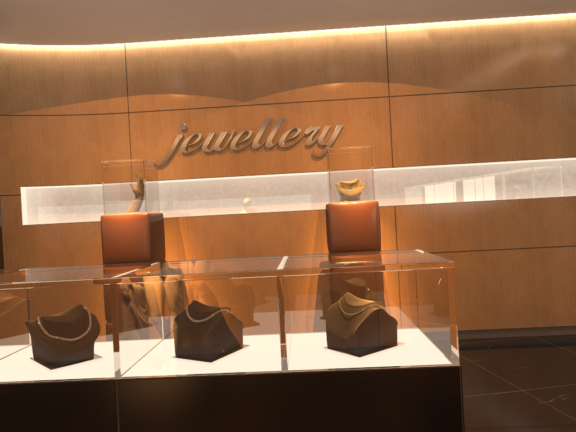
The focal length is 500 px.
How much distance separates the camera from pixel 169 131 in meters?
5.34

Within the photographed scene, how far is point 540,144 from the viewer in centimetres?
519

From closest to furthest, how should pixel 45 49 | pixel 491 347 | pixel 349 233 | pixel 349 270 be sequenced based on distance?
pixel 349 270
pixel 349 233
pixel 491 347
pixel 45 49

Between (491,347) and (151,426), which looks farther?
(491,347)

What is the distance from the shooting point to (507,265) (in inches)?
205

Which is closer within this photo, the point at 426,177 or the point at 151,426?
the point at 151,426

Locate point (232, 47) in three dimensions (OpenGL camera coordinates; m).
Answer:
(-0.59, 1.79, -5.31)

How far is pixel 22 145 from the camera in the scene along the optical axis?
5.22 m

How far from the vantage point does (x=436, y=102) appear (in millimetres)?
5228

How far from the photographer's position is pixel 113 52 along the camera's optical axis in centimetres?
536

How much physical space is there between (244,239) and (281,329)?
3.54 m

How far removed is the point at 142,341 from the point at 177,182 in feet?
12.0

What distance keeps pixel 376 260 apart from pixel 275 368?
561 mm

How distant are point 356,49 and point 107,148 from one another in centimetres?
286

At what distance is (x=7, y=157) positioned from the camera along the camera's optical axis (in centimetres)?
518

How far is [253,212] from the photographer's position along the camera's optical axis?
17.5ft

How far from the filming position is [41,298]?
1847mm

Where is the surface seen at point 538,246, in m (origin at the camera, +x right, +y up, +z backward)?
(2.61, -0.32, -5.20)

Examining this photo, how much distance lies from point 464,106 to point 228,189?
2633 millimetres

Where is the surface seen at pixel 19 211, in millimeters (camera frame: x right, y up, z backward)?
(-2799, 50, -5209)

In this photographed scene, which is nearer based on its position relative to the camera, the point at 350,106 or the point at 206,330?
the point at 206,330

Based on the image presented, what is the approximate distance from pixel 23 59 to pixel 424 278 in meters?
5.10

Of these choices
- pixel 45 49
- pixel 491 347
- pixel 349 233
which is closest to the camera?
pixel 349 233
